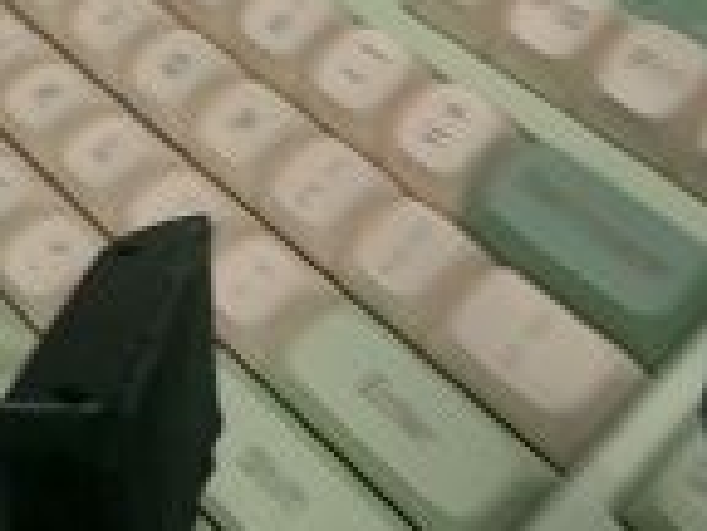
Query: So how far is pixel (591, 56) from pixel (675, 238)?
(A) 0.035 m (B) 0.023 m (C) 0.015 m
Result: (A) 0.035 m
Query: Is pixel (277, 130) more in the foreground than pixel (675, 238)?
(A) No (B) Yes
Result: (A) No
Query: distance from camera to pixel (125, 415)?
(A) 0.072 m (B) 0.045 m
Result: (A) 0.072 m
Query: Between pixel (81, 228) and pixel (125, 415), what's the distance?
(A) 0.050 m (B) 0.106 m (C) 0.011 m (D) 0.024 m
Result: (B) 0.106 m
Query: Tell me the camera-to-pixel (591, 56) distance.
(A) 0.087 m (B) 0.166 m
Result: (B) 0.166 m
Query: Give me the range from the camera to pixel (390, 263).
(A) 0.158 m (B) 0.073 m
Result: (A) 0.158 m
